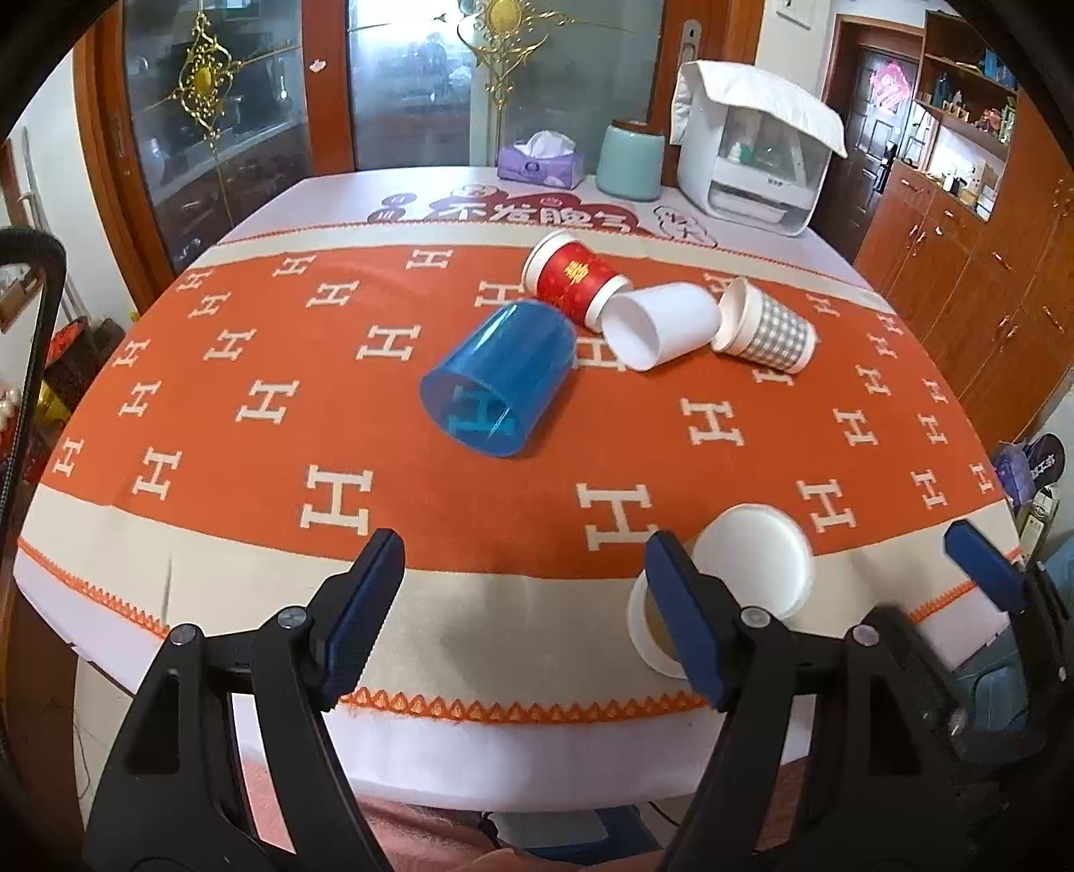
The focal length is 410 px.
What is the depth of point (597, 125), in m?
0.680
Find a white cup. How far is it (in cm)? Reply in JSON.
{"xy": [650, 325], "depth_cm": 29.7}
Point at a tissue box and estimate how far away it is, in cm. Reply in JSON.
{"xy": [561, 171], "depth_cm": 60.5}
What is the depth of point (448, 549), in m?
0.225
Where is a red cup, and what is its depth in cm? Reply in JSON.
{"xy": [564, 274], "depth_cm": 32.9}
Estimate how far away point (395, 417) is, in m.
0.283
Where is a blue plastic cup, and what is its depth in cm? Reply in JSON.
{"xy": [478, 416], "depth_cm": 28.1}
